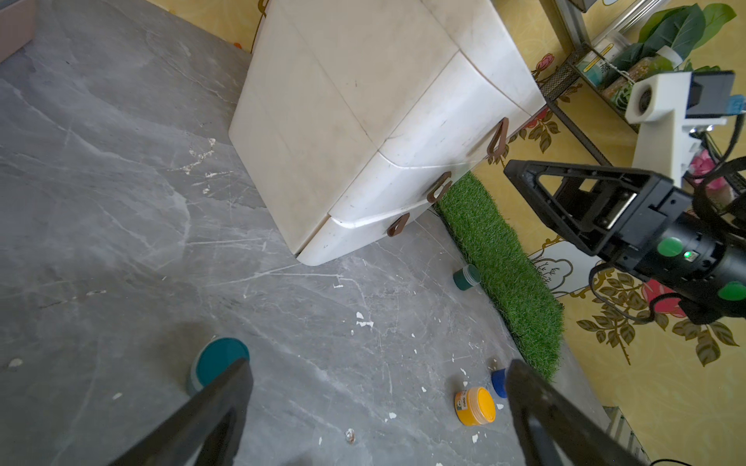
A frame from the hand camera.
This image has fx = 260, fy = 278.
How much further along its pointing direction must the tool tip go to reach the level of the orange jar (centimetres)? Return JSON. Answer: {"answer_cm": 11.4}
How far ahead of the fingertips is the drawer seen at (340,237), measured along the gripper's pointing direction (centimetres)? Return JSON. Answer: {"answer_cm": 16.0}
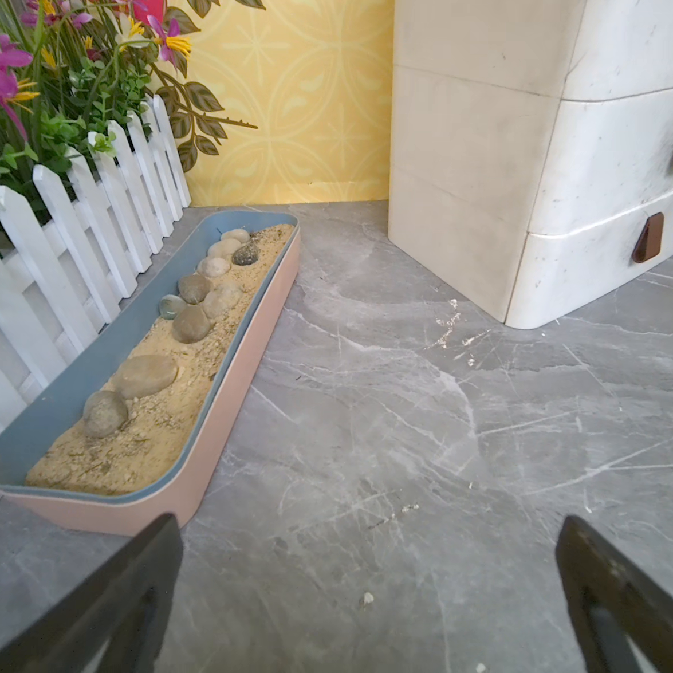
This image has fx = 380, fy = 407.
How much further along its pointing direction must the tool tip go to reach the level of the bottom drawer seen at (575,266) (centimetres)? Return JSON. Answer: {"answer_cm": 21.1}
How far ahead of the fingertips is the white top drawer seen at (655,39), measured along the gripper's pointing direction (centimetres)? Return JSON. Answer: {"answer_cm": 19.1}
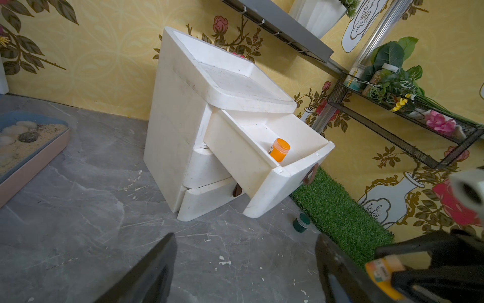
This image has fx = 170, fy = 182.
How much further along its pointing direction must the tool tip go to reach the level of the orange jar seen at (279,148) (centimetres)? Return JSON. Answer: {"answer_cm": 23.0}
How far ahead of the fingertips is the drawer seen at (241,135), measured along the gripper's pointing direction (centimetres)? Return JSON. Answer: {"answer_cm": 14.5}
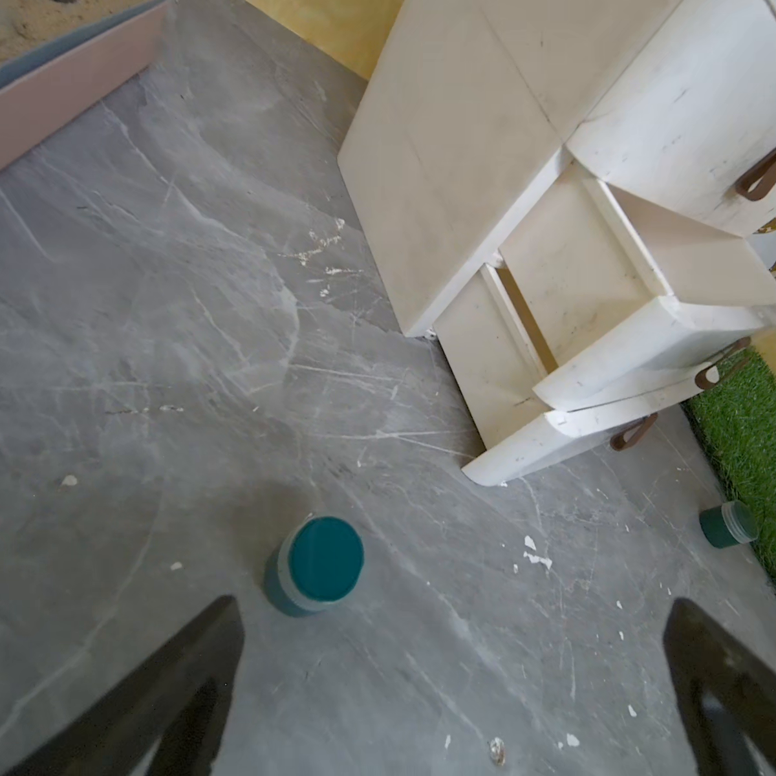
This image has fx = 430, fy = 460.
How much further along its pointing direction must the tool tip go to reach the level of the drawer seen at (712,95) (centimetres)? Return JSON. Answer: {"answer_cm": 15.3}
